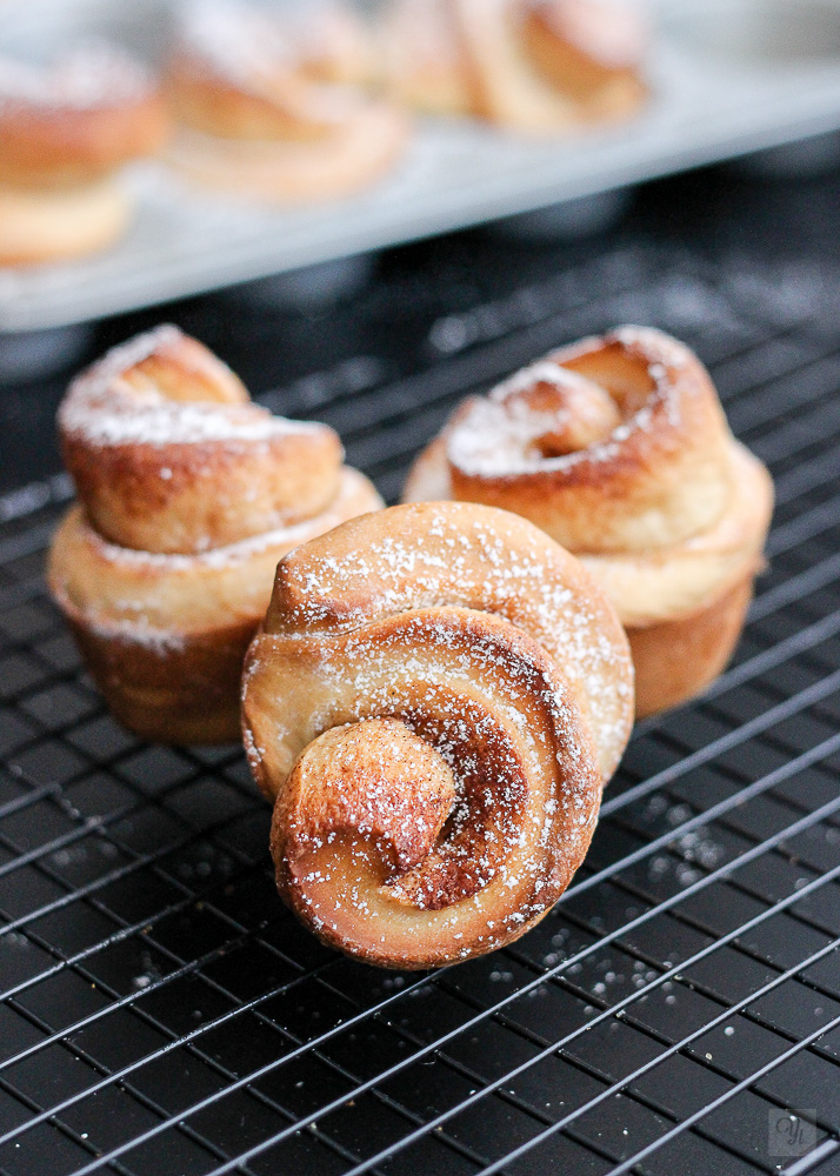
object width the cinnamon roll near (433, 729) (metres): 0.069
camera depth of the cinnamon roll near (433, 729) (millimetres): 379
